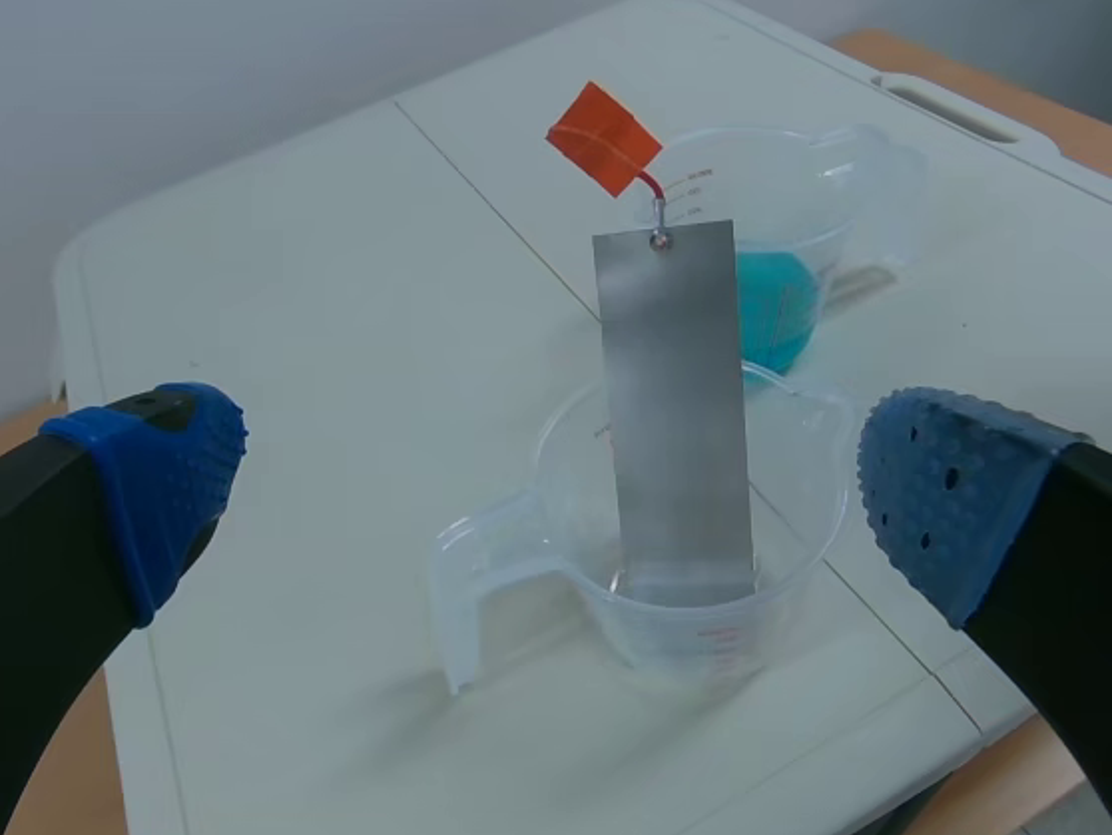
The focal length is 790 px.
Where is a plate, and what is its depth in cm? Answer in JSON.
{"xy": [676, 401], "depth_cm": 25.9}
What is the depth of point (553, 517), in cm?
33.1
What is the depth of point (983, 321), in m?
0.36
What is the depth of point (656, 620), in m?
0.27
